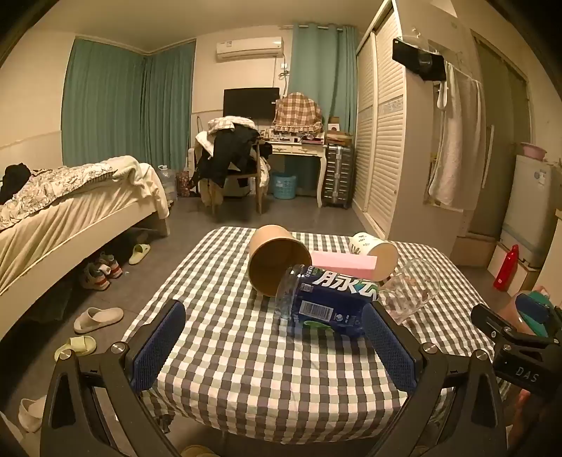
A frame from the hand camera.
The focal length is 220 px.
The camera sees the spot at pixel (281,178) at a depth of 250 centimetres.
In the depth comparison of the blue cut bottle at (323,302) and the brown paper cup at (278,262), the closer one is the blue cut bottle.
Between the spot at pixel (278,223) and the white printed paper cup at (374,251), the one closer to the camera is the white printed paper cup at (374,251).
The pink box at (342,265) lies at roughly 28 centimetres from the camera.
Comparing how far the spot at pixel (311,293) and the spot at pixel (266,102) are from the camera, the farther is the spot at pixel (266,102).
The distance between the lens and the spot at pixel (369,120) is 175 centimetres.
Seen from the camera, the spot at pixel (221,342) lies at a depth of 22 centimetres.
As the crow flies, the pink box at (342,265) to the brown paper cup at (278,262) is 10 centimetres.
